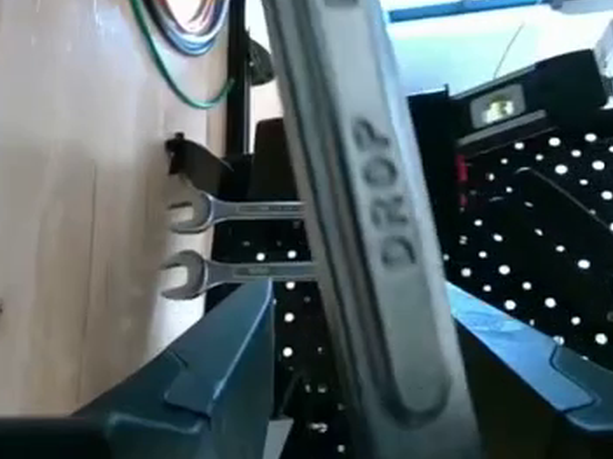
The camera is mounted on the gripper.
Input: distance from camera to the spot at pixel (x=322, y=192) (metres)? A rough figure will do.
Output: 0.07 m
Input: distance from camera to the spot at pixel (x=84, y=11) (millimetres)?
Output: 316 mm
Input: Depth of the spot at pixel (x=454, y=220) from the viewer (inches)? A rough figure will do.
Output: 15 in
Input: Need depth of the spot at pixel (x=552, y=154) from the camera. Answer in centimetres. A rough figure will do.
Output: 40 cm
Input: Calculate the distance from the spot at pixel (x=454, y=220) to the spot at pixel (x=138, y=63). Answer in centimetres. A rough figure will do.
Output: 24 cm
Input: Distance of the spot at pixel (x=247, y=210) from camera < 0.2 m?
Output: no
